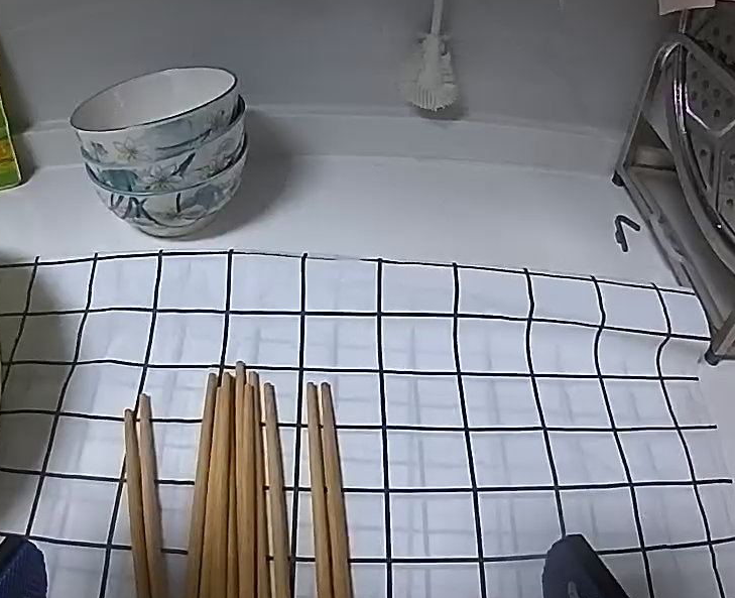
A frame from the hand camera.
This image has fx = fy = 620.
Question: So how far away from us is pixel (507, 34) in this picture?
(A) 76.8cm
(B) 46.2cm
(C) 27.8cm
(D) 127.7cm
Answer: B

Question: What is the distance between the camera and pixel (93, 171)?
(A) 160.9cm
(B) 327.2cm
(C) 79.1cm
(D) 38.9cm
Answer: D

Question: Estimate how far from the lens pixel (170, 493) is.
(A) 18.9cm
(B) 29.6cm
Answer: B

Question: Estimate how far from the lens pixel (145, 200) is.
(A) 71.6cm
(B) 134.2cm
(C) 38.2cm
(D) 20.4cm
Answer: C

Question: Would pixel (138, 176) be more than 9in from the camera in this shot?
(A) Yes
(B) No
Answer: A

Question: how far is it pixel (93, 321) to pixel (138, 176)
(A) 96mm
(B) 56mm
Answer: A

